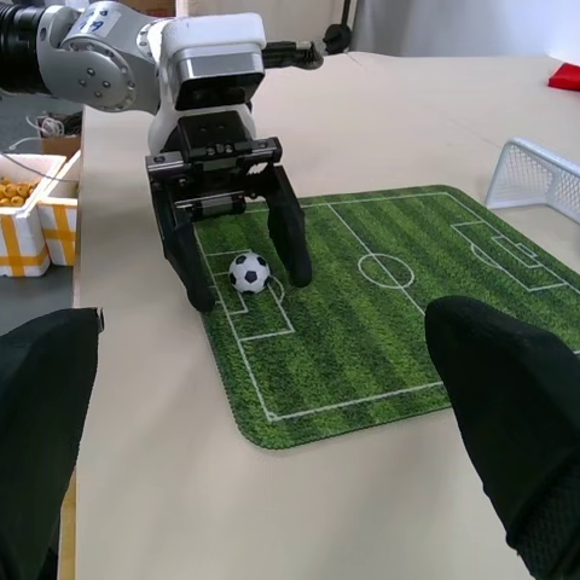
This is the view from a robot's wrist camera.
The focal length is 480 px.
What's the camera's distance to the soccer ball?
10.3 in
To grasp the soccer ball, what opening width is needed?
0.9 in
